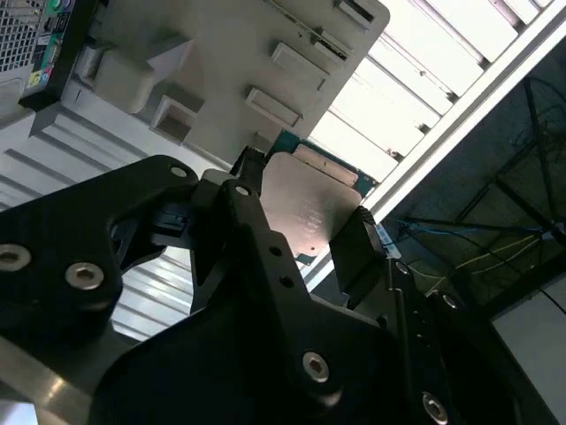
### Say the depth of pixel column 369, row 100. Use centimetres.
~35.4cm

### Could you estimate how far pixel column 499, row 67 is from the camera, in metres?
~0.334m

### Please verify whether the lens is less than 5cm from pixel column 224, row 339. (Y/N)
N

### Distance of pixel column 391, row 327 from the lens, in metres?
~0.090m

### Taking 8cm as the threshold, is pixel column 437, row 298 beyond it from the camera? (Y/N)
Y

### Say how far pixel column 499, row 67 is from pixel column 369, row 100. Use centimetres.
~12.6cm

